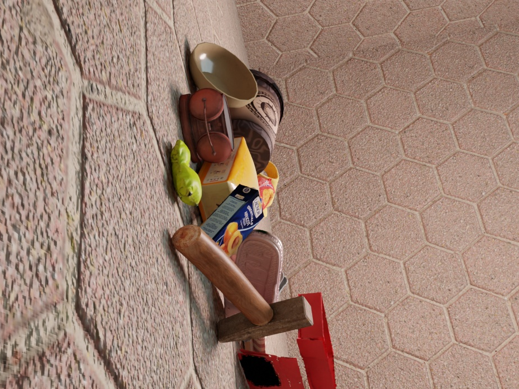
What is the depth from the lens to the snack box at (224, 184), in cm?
93.2
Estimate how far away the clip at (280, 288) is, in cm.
108.4
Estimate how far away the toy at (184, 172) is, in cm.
70.3
